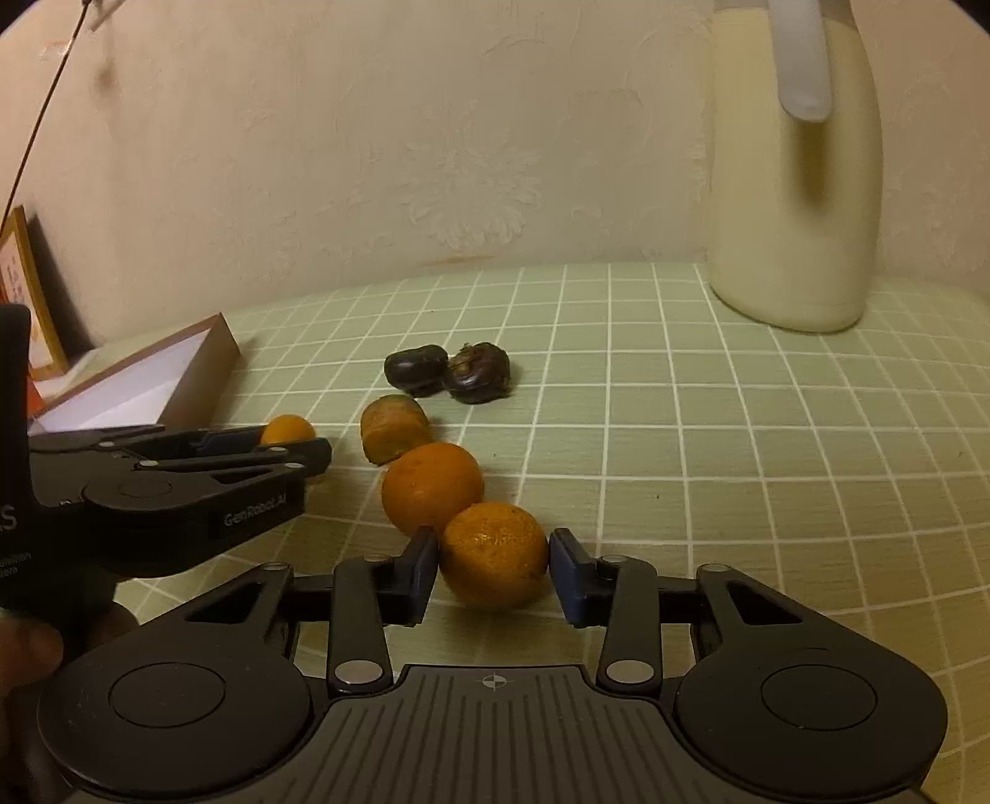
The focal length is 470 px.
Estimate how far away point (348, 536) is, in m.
0.208
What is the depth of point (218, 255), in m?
0.472
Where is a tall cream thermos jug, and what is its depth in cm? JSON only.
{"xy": [799, 152], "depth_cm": 18.5}
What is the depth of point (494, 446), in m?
0.237
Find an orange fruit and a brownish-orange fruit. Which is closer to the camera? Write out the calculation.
Orange fruit: at (434, 481), depth ~ 17.7 cm
Brownish-orange fruit: at (286, 428), depth ~ 21.9 cm
Depths: 17.7 < 21.9
Answer: orange fruit
